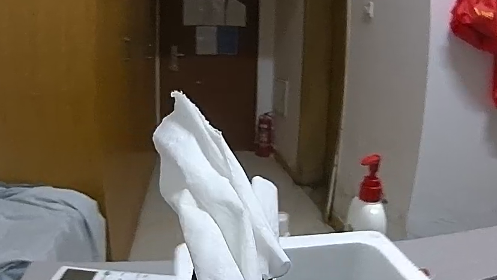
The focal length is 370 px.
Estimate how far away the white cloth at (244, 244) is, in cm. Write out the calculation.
Real size ≈ 2.8 cm
Edge pixels: (190, 257), (277, 237)
Apparent size = √((277 − 190)² + (257 − 237)²) = 89 px
Depth = focal length × real size ÷ apparent size = 370 × 2.8 ÷ 89 = 11.6 cm
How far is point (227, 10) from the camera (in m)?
3.565
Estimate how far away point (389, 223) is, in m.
1.633
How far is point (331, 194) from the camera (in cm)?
232.2
